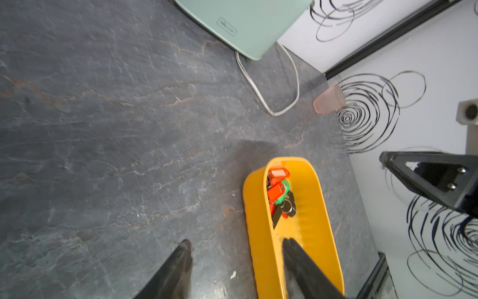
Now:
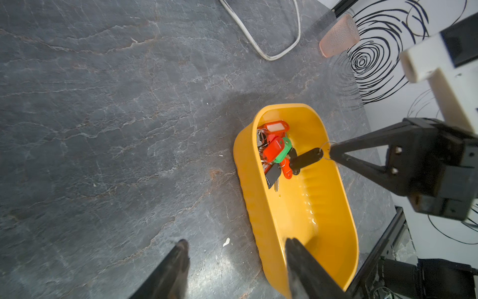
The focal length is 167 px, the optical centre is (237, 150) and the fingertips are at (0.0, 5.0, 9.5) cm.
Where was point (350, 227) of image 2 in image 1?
[336, 268]
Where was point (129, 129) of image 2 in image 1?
[167, 169]
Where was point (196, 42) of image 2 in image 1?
[221, 100]
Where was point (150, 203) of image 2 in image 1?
[177, 233]
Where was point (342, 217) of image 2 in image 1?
[330, 259]
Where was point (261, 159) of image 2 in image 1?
[268, 199]
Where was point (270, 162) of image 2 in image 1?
[272, 202]
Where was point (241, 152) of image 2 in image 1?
[251, 193]
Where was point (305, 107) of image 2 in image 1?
[303, 161]
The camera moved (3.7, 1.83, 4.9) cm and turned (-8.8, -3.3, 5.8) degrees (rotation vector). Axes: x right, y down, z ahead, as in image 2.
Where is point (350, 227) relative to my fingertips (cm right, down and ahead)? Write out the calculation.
In image 1: (336, 268)
Lens distortion: small
With the camera's turn undone = (336, 268) rotated by (8.8, 3.3, -5.8) degrees = (350, 226)
Parallax in y = 226 - 227 = -1 px, too small to triangulate
Depth ~ 26.1 cm
Right of the camera ~ 17.6 cm
Down from the camera ~ 11.1 cm
Offset = (right, down, depth) - fingertips = (17.6, 11.1, 26.1) - (0.0, 5.0, 9.5) = (17.6, 6.1, 16.6) cm
Would the fingertips close on that exact spot? no
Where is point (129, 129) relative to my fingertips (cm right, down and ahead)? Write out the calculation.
In image 1: (167, 169)
Lens distortion: small
With the camera's turn undone = (167, 169) rotated by (8.8, 3.3, -5.8) degrees = (180, 149)
Parallax in x = 180 - 129 = 51 px
Pixels from centre = 180 - 237 = -57 px
Depth = (focal length * move right - pixels from centre * move ahead) / parallax = (167 * 3.7 - (-57) * 4.9) / 51 = (617.9 - (-279.3)) / 51 = 897.2 / 51 = 17.6 cm
Right of the camera = (x - centre x) * depth / focal length = (129 - 237) * 17.6 / 167 = -11.4 cm
Down from the camera = (y - centre y) * depth / focal length = (129 - 150) * 17.6 / 167 = -2.2 cm
Offset = (right, down, depth) - fingertips = (-11.4, -2.2, 17.6) - (0.0, 5.0, 9.5) = (-11.4, -7.2, 8.1) cm
Would the fingertips close on that exact spot? no
